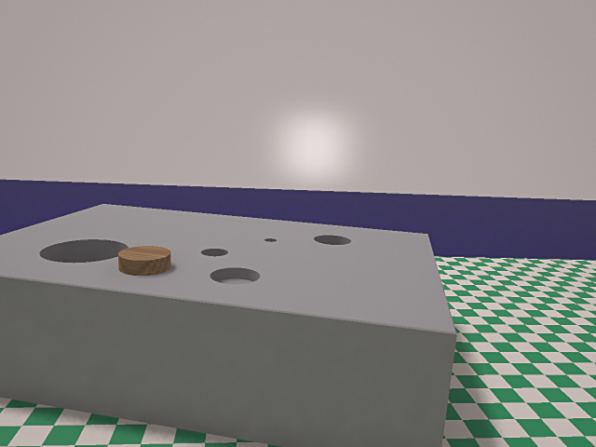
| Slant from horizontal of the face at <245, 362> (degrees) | 90 |
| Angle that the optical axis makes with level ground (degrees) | 13 |
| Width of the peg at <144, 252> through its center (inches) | 0.8 |
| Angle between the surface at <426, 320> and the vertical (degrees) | 90 |
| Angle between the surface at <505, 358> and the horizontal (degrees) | 0 |
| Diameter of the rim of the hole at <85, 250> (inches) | 1.5 |
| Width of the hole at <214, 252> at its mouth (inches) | 0.5 |
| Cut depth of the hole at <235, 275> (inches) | 0.2 |
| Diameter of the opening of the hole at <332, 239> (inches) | 0.8 |
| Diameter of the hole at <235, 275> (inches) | 0.8 |
